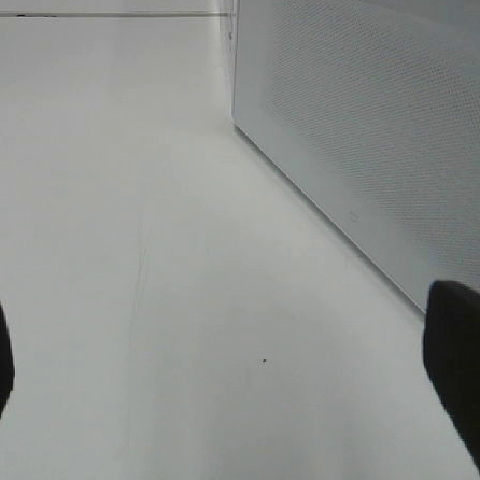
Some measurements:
Input: Describe the move, relative to the hand, that would put the fingertips at the white microwave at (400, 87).
Output: right: 11.4 centimeters, then up: 2.0 centimeters, then forward: 22.8 centimeters
